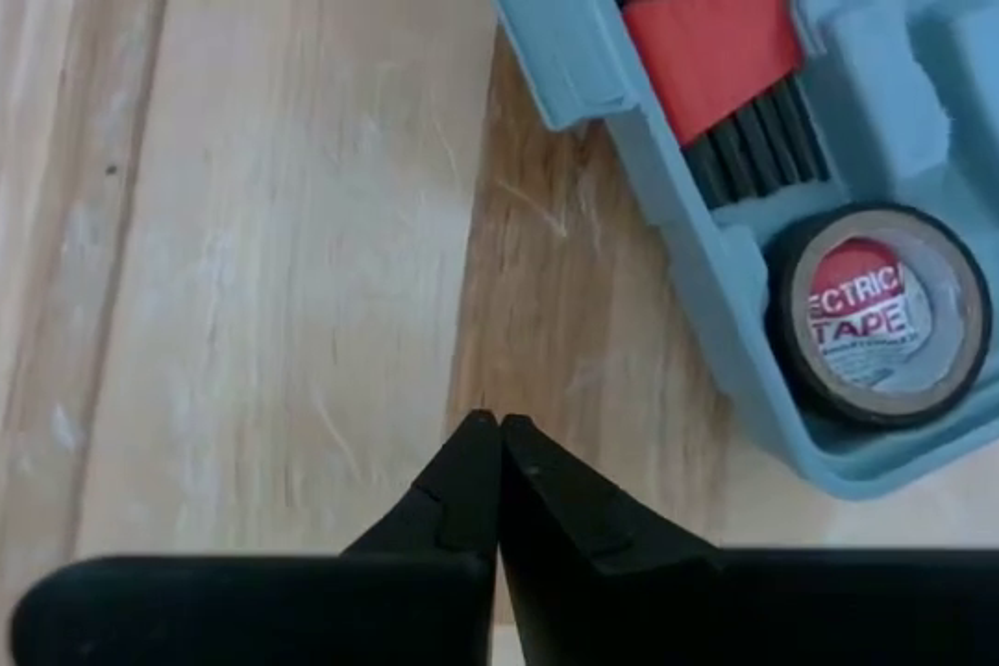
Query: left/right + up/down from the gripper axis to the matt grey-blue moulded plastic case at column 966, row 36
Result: 9.5 cm to the right, then 7.2 cm up
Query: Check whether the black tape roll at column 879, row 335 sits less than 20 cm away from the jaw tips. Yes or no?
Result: Yes
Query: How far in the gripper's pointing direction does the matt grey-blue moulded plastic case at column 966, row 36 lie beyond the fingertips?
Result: 3.8 cm
